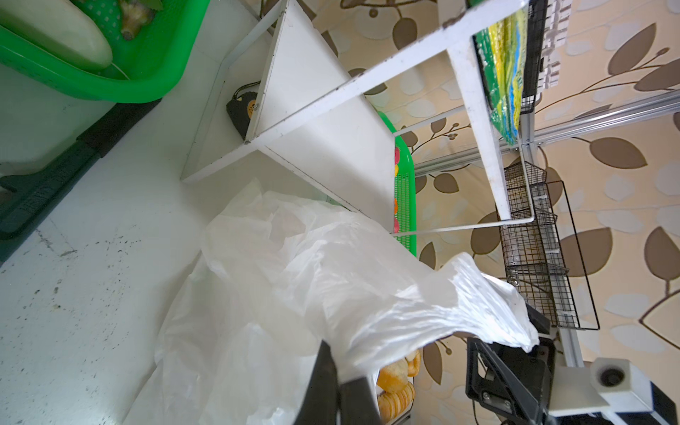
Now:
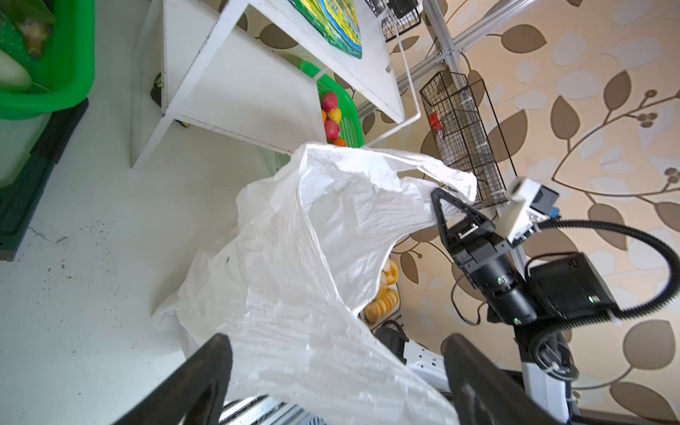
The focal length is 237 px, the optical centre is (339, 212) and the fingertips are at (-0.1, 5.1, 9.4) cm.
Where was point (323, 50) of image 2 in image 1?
[487, 128]
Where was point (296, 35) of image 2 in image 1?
[472, 103]
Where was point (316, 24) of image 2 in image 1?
[492, 94]
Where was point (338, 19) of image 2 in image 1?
[516, 95]
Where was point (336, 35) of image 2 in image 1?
[504, 113]
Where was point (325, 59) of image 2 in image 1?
[480, 138]
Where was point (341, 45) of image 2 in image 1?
[502, 126]
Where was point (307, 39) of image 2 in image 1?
[480, 109]
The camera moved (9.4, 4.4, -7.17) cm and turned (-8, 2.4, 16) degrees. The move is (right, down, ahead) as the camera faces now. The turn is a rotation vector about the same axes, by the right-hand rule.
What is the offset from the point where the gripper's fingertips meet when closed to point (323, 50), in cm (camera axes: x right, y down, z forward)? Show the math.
In image 1: (487, 128)
Lens distortion: small
Corrected for the turn = (487, 128) rotated by (8, -2.4, -16) degrees = (449, 52)
Parallax in x = 449 - 323 = 126 px
Pixels from centre = 449 - 339 = 110 px
Depth = (focal length * move right - pixels from centre * move ahead) / parallax = (237 * 9.4 - 110 * (-7.17)) / 126 = (2227.8 - (-788.7)) / 126 = 3016.5 / 126 = 23.9 cm
Right of the camera ≈ -1.6 cm
Down from the camera ≈ -15.3 cm
From the fingertips = (right, down, depth) - fingertips = (-1.6, -15.3, 23.9) - (-0.1, 5.1, 9.4) = (-1.5, -20.4, 14.5) cm
Would closing now pinch that exact spot? no
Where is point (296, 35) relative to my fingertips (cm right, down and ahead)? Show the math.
In image 1: (472, 103)
Lens distortion: small
Corrected for the turn = (472, 103) rotated by (8, -2.4, -16) degrees = (429, 28)
Parallax in x = 429 - 296 = 133 px
Pixels from centre = 429 - 339 = 90 px
Depth = (focal length * move right - pixels from centre * move ahead) / parallax = (237 * 9.4 - 90 * (-7.17)) / 133 = (2227.8 - (-645.3)) / 133 = 2873.1 / 133 = 21.6 cm
Right of the camera ≈ -4.0 cm
Down from the camera ≈ -15.0 cm
From the fingertips = (right, down, depth) - fingertips = (-4.0, -15.0, 21.6) - (-0.1, 5.1, 9.4) = (-3.9, -20.1, 12.2) cm
Would closing now pinch that exact spot? no
